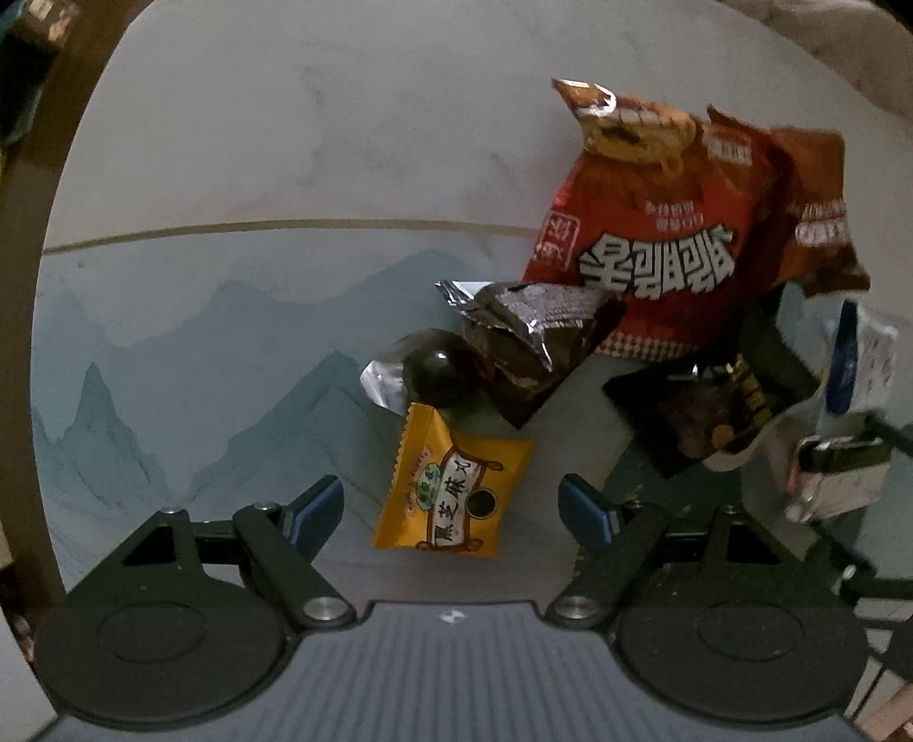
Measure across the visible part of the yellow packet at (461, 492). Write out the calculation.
Physical size ≈ 4.1 cm
Edges: (394, 474), (506, 505)
Apparent size = √((506 - 394)² + (505 - 474)²) = 116 px
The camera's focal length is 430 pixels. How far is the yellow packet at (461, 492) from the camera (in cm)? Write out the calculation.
Distance = focal length × physical size / apparent size = 430 × 4.1 / 116 = 15.2 cm
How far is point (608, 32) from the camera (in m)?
0.15
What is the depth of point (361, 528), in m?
0.17
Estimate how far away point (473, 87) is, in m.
0.15
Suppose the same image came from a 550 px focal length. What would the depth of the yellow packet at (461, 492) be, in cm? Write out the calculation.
Distance = focal length × physical size / apparent size = 550 × 4.1 / 116 = 19.4 cm
